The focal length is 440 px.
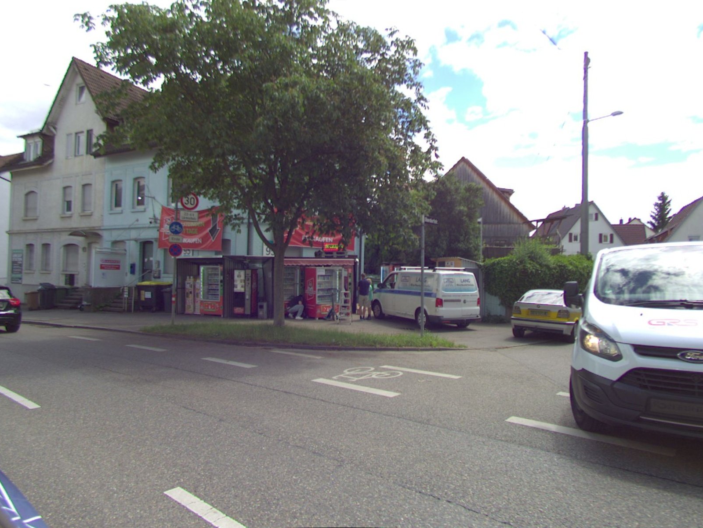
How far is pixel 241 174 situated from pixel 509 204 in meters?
18.3

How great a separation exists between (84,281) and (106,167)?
5.96 m

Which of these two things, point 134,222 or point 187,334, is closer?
point 187,334

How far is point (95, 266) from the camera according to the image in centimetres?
1978

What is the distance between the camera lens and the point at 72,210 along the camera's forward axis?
23.7 m

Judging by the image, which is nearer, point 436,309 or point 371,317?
point 436,309

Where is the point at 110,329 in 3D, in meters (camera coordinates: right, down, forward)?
(-7.84, 2.06, 14.15)

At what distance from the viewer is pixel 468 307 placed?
1426 centimetres

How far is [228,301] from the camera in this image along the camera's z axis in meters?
17.1

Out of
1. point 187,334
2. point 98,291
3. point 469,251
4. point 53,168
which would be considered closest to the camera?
point 187,334

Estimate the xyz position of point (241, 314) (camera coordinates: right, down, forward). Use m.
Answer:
(-4.21, 1.88, 16.80)

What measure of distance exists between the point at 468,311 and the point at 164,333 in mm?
9330

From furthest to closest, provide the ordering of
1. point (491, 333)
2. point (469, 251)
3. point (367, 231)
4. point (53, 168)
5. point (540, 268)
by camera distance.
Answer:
point (53, 168)
point (469, 251)
point (540, 268)
point (491, 333)
point (367, 231)

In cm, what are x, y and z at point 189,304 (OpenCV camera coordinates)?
(-671, 164, 1810)

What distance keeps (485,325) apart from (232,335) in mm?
9198

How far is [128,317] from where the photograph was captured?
17702 millimetres

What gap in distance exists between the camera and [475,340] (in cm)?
1226

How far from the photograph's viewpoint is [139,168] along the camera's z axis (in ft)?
69.9

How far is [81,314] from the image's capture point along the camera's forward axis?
19.0 m

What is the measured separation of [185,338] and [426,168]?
787cm

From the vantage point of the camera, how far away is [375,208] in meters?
10.8

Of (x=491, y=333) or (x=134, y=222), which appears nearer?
(x=491, y=333)

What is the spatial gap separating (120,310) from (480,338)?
1529 cm
